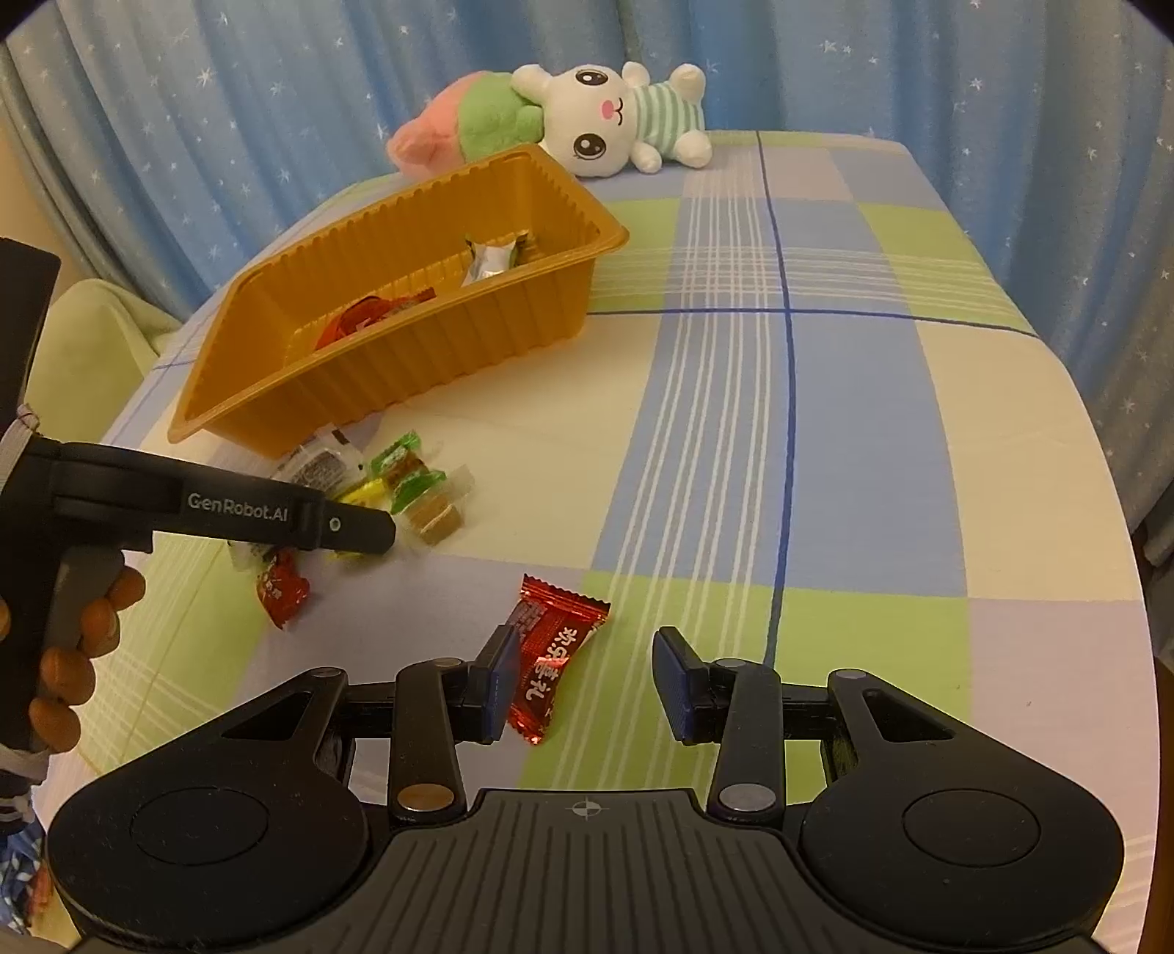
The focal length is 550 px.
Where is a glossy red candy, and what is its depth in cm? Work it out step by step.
Location: (555, 646)
Edge pixels: (518, 733), (568, 590)
Apparent size = √((568 - 518)² + (733 - 590)²) = 151 px
Real size ≈ 5.3 cm
Depth = focal length · real size / apparent size = 550 · 5.3 / 151 = 19.3 cm
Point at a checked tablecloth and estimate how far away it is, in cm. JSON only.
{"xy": [843, 439], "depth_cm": 22.4}
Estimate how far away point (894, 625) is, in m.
0.171
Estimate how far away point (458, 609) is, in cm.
21.5
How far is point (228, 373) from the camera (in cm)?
30.4
